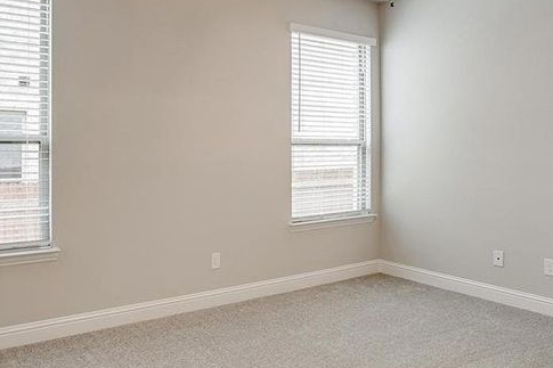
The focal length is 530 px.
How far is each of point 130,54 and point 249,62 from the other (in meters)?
1.08

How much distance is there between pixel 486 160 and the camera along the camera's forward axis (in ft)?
15.2

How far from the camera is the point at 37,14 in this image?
3.34 metres

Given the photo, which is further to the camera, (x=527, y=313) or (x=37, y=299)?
(x=527, y=313)

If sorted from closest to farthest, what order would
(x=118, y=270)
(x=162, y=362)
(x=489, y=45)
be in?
1. (x=162, y=362)
2. (x=118, y=270)
3. (x=489, y=45)

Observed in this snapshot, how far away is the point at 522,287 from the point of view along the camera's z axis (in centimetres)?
442

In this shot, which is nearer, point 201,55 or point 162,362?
point 162,362

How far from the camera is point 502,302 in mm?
4527

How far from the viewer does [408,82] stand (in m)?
5.21

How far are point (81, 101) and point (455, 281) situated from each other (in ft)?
11.5

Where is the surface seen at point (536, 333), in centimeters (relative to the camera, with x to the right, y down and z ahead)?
(177, 101, 384)

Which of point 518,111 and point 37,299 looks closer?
point 37,299

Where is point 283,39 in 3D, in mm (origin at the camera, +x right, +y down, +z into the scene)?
(54, -1287, 4660)

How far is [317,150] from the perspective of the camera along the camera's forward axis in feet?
16.6

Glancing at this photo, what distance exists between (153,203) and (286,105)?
5.05 feet

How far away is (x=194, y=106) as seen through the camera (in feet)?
13.5

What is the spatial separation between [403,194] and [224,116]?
6.71 feet

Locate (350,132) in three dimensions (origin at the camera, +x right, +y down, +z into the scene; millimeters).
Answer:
(725, -517, 5323)

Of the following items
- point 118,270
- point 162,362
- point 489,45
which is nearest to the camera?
point 162,362

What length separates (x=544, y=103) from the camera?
4228 millimetres

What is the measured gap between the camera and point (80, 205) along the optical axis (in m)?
3.56

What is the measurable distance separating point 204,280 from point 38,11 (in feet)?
7.61

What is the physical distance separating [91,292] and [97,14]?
1.93 metres
